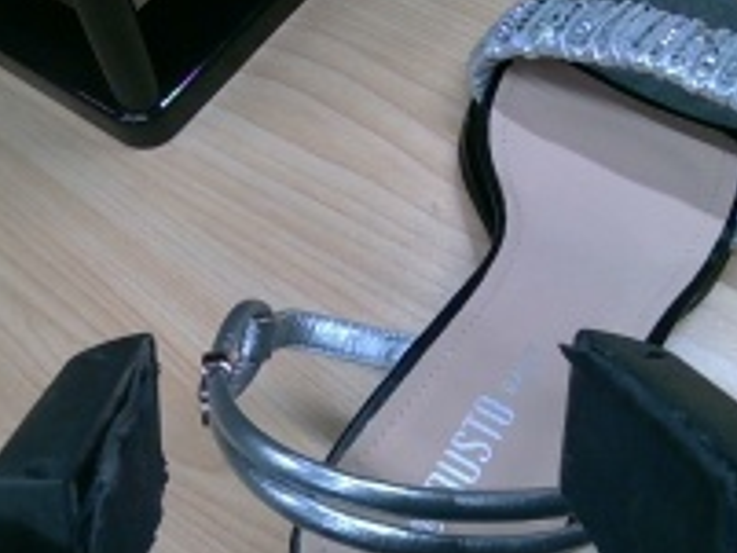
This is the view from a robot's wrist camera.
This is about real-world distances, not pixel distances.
(1) For the log: distance between the spot at [500, 503] and the spot at [705, 122]?
Solution: 0.180 m
(2) Can you see the silver ankle strap? True or false?
Solution: True
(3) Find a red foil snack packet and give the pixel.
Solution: Red foil snack packet not found
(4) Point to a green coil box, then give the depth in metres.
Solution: Green coil box not found
(5) Please determine whether the spot at [49, 477] is closer to the camera than the spot at [408, 27]. True or false?
Solution: True
